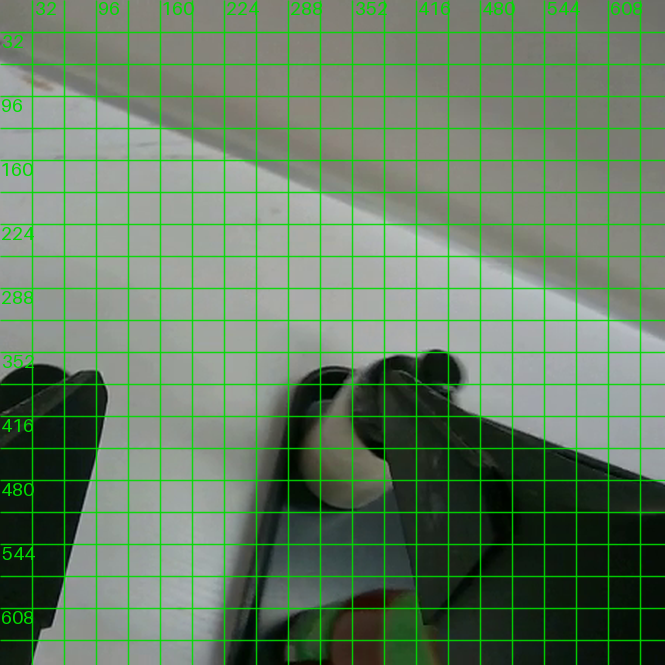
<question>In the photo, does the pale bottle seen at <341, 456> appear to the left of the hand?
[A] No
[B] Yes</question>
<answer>A</answer>
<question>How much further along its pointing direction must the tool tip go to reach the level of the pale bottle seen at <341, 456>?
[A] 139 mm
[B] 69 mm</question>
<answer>B</answer>
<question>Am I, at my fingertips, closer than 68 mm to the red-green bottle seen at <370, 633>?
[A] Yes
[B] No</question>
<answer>B</answer>
